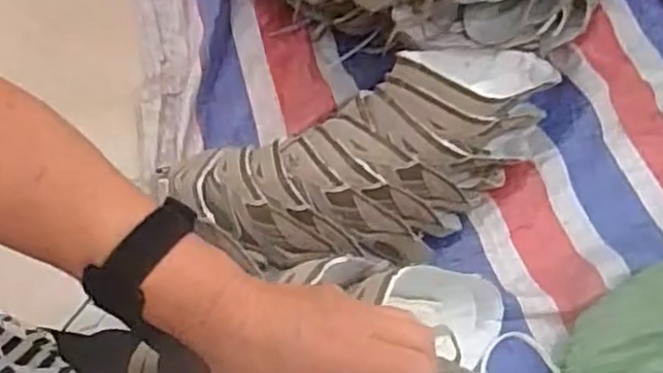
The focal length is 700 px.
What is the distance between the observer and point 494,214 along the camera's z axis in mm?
937

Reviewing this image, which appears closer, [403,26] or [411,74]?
[411,74]

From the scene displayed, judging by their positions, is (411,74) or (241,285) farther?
(411,74)

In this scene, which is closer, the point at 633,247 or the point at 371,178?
the point at 371,178

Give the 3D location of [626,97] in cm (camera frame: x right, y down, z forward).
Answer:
(43.0, -12.6, 105.0)

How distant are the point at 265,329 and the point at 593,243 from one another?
2.250 ft

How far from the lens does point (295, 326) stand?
36.0 centimetres

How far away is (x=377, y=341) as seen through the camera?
363 millimetres

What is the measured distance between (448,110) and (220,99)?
1.211ft

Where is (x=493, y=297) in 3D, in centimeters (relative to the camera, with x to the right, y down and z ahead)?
(20.1, 14.0, 86.3)

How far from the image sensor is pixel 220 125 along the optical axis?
1.035 m

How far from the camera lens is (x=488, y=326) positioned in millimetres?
857

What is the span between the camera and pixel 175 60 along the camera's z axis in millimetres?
1049

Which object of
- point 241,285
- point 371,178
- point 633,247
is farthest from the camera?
point 633,247

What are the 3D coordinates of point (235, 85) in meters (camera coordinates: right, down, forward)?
(-0.140, -0.144, 1.045)

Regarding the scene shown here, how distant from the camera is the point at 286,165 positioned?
0.813m

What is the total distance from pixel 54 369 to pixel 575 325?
0.622 meters

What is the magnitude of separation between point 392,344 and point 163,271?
0.414 feet

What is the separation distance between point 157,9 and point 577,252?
2.370ft

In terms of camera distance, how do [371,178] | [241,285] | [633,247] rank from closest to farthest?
[241,285] < [371,178] < [633,247]

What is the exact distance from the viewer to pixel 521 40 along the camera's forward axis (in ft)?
3.204

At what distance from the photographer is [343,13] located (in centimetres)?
104.4

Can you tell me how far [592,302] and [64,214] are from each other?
2.284 ft
